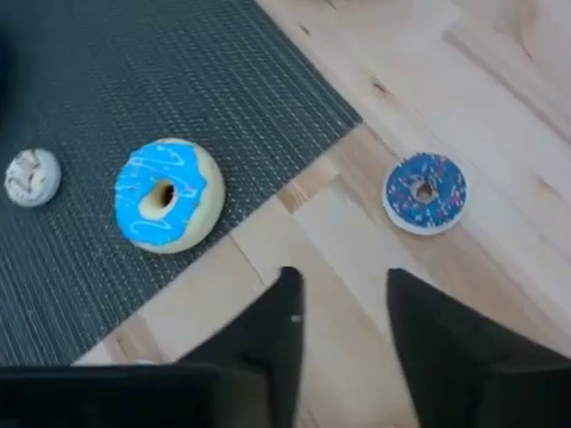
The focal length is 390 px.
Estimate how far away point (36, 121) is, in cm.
35.6
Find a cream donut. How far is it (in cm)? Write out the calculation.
Location: (169, 183)
Endpoints: (169, 138), (169, 252)
Apparent size = 252 − 138 = 114 px
Actual size ≈ 8.0 cm
Distance = focal length × actual size / apparent size = 390 × 8.0 / 114 = 27.4 cm
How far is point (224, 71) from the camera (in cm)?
30.3
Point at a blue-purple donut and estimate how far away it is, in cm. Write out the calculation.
Location: (425, 183)
Endpoints: (383, 194), (466, 194)
Apparent size = 466 − 383 = 83 px
Actual size ≈ 4.7 cm
Distance = focal length × actual size / apparent size = 390 × 4.7 / 83 = 22.1 cm
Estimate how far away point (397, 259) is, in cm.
24.1
